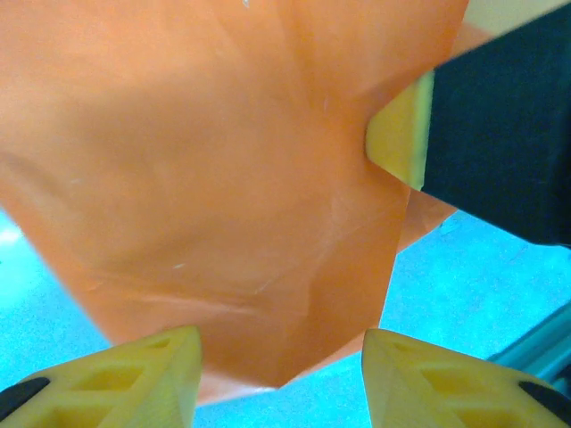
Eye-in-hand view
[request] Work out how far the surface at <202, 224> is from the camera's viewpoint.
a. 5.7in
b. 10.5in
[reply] a
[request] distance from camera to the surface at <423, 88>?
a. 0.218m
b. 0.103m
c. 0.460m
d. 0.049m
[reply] b
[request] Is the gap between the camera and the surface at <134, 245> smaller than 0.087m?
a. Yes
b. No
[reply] b
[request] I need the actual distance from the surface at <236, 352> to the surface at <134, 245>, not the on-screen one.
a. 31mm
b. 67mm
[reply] b
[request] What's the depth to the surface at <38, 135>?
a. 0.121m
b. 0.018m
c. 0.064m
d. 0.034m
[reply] a
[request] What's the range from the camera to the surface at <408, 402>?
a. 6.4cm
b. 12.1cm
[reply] a
